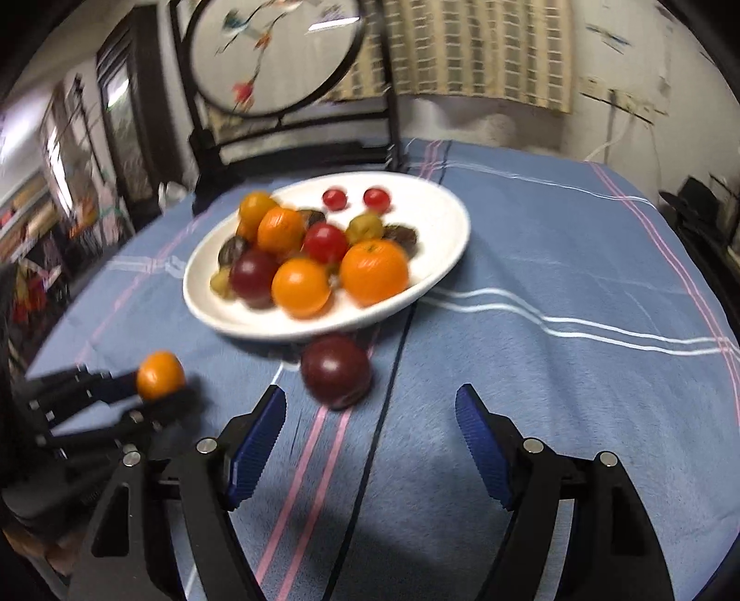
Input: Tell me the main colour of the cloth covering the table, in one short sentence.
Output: The cloth is mainly blue.
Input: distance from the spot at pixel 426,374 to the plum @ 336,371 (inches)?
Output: approx. 2.2in
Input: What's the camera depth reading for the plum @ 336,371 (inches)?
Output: approx. 5.4in
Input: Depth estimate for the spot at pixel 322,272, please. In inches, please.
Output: approx. 7.1in
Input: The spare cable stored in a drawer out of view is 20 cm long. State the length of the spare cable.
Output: 20 cm
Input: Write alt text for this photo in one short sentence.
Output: Black gripper jaws reach towards a dark red fruit in front of a plate of colourful fruit.
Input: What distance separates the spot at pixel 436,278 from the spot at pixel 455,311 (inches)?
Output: approx. 1.5in
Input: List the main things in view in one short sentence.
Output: In view are a plate of assorted round fruit, a dark red fruit on the table, a striped cloth, a chair and black gripper jaws.
